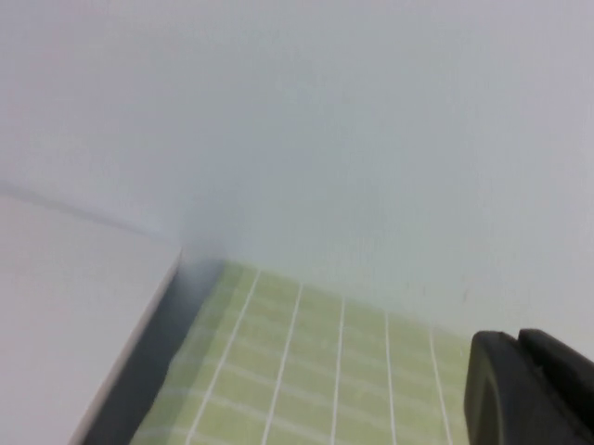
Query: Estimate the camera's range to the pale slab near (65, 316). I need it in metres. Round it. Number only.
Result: 0.43
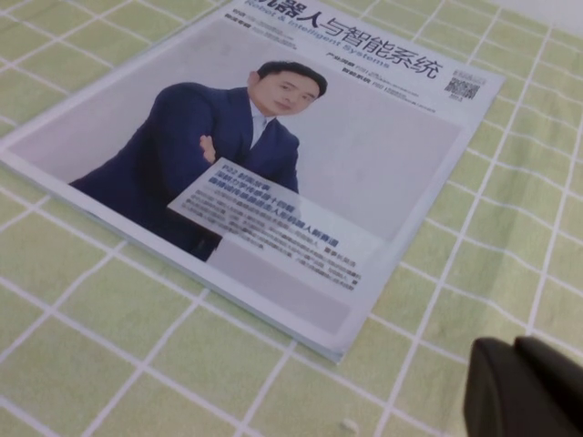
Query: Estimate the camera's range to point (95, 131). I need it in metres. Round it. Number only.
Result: 0.31
